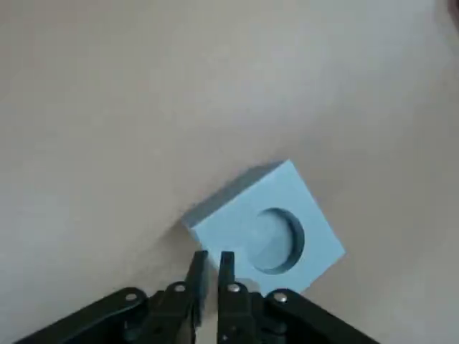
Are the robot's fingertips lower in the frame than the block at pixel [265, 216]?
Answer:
Yes.
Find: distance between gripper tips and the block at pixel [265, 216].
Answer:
77 millimetres.
